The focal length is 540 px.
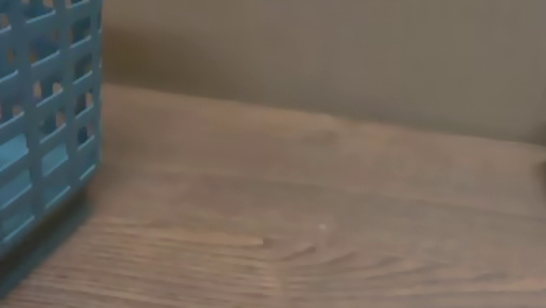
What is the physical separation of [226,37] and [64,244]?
1.057 ft

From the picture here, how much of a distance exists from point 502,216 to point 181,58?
0.410 meters

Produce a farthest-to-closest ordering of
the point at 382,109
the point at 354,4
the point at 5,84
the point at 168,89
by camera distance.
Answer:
the point at 168,89
the point at 382,109
the point at 354,4
the point at 5,84

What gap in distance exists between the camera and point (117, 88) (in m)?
0.671

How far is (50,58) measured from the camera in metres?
0.358

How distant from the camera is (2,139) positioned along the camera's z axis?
0.336 metres

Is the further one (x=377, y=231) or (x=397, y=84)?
(x=397, y=84)

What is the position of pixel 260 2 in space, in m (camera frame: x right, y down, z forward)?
(-0.010, -0.165, 0.612)

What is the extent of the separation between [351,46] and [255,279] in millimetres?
328

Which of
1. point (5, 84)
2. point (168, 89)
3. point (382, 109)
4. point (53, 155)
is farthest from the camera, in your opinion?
point (168, 89)

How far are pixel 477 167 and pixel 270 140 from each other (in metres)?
0.217

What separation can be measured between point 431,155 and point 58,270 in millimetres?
361

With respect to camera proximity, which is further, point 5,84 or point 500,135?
point 500,135

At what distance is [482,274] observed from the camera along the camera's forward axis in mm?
377

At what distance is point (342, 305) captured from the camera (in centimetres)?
34.6

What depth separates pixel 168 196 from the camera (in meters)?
0.460

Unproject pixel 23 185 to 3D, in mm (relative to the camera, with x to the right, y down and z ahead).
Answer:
(-162, 22, 386)

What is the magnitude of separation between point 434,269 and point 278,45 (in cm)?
34.1

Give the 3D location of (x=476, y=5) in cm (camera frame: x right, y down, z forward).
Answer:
(21.5, -15.8, 55.0)

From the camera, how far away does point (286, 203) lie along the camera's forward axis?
0.458 m

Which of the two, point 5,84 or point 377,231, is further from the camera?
point 377,231

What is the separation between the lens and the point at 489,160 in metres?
0.543

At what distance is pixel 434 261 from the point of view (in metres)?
0.390
